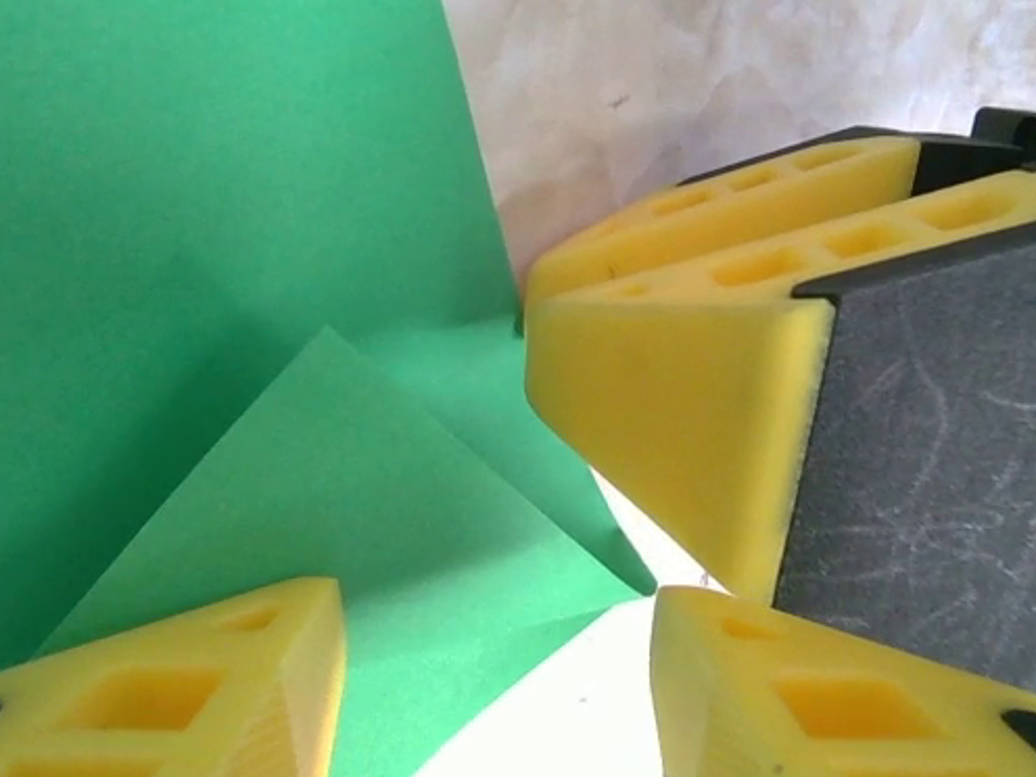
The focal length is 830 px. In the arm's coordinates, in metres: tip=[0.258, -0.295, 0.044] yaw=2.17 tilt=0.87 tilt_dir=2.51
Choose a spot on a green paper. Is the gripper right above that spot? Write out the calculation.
Green paper: at (337, 481)
Going straight down, the gripper lands at: (415, 578)
Gap right in the picture ≈ -0.013 m
Gap up in the picture ≈ 0.018 m
Picture right, in the arm's axes = (cos(yaw), sin(yaw)) = (cos(2.17), sin(2.17)) = (-0.564, 0.826)
Picture up, in the arm's axes = (-sin(yaw), cos(yaw)) = (-0.826, -0.564)
Move = gap right · picture right + gap up · picture up = -0.013 · (-0.564, 0.826) + 0.018 · (-0.826, -0.564) = (-0.008, -0.021) m
New position = tip + move = (0.258, -0.295) + (-0.008, -0.021) = (0.250, -0.316) m
Length of the move = √((-0.008)² + (-0.021)²) = 0.022 m
Lined up (within 0.02 m)? 0.022 ≥ 0.02, so no
